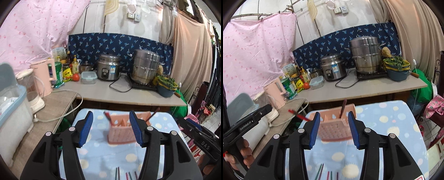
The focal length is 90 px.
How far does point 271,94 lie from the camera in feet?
1.91

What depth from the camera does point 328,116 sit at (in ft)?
1.16

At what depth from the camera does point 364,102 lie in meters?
0.63

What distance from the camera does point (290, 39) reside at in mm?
926

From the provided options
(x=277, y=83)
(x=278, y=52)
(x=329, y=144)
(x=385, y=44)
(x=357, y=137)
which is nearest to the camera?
(x=357, y=137)

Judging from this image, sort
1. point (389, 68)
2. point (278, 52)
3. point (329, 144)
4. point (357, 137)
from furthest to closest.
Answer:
point (278, 52) → point (389, 68) → point (329, 144) → point (357, 137)

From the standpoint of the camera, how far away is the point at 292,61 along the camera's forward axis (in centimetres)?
112.8

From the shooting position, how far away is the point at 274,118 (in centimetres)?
50.7

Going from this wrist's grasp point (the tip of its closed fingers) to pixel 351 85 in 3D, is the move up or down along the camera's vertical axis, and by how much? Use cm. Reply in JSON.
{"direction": "up", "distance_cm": 9.6}

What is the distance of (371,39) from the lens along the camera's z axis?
52.0 centimetres

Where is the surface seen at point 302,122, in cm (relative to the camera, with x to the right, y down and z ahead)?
(-21.6, 20.3, 53.7)

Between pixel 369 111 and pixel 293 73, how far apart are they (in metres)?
1.07

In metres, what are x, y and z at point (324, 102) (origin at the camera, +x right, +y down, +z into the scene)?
(-0.073, 0.073, 0.674)

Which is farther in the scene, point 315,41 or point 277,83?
point 315,41

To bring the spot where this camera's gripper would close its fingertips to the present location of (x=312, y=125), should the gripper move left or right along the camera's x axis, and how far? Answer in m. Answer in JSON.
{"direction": "left", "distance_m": 0.025}

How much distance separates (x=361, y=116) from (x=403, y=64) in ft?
1.65

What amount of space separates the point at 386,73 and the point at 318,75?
76.4 cm

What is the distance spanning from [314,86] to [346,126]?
0.61 meters

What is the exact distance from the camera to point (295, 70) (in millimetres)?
1128

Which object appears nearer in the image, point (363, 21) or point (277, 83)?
point (277, 83)

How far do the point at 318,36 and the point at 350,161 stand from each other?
131.2 centimetres

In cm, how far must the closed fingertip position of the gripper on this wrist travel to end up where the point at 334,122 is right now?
16.2

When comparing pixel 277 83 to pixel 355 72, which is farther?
pixel 355 72

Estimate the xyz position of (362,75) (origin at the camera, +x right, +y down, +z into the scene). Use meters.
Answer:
(0.246, -0.157, 0.714)

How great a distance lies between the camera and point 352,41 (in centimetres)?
60.8

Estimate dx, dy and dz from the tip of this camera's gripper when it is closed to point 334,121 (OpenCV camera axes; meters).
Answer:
(-0.002, 0.061, 0.150)

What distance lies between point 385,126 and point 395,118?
73 millimetres
